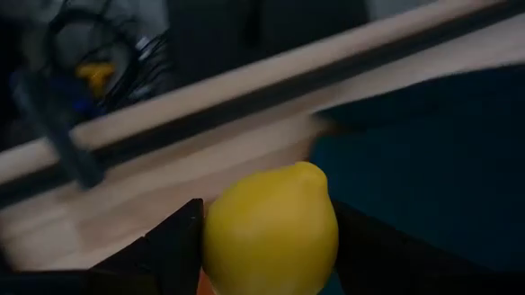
Prompt: Report the depth value at the yellow fruit at [270, 228].
A. 44 millimeters
B. 83 millimeters
C. 157 millimeters
Response: B. 83 millimeters

